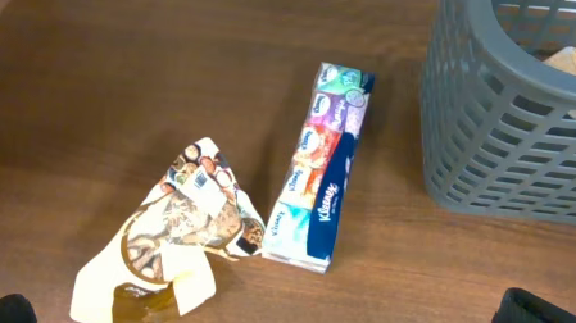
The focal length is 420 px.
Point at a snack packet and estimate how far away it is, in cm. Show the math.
Pixel: (144, 282)
Endpoints: (128, 218), (215, 292)
Size in pixels = √((215 - 128)² + (292 - 218)²) = 114 px
Physical size ≈ 11.9 cm
Depth = focal length × physical size / size in pixels = 420 × 11.9 / 114 = 43.8 cm
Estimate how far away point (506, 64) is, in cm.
26.1
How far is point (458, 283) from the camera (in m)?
0.467
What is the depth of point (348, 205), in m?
0.514
